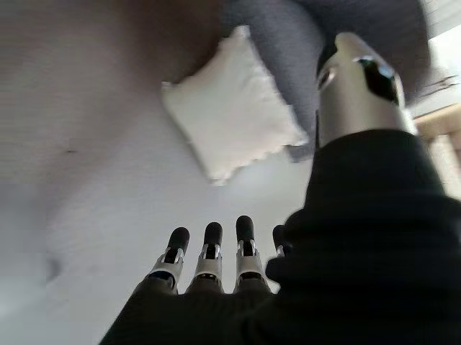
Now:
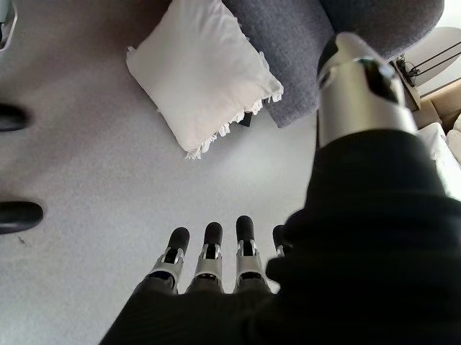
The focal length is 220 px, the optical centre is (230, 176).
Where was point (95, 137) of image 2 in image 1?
[138, 167]
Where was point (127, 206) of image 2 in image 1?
[163, 228]
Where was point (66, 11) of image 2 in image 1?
[111, 44]
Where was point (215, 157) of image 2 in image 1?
[231, 181]
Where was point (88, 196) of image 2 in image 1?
[134, 221]
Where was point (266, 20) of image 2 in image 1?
[293, 80]
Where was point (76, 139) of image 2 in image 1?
[124, 169]
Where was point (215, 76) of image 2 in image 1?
[249, 125]
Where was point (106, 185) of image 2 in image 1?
[147, 210]
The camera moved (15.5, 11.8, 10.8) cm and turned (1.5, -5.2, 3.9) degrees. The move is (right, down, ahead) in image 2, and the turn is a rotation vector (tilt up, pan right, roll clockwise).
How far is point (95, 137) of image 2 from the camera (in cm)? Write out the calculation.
Match in image 1: (138, 167)
Lens distortion: small
Corrected for the turn = (138, 167) rotated by (-1.5, 5.2, -3.9) degrees = (160, 178)
Disparity in x = 160 − 95 = 65 px
Pixels from centre = 160 − 230 = -70 px
Depth = (focal length × move right − pixels from centre × move ahead) / disparity = (220 × 15.5 − (-70) × 10.8) / 65 = (3410 − (-756)) / 65 = 4166 / 65 = 64.1 cm
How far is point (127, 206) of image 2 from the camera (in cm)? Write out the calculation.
Match in image 1: (163, 228)
Lens distortion: small
Corrected for the turn = (163, 228) rotated by (-1.5, 5.2, -3.9) degrees = (188, 237)
Disparity in x = 188 − 127 = 61 px
Pixels from centre = 188 − 230 = -42 px
Depth = (focal length × move right − pixels from centre × move ahead) / disparity = (220 × 15.5 − (-42) × 10.8) / 61 = (3410 − (-453.6)) / 61 = 3863.6 / 61 = 63.3 cm
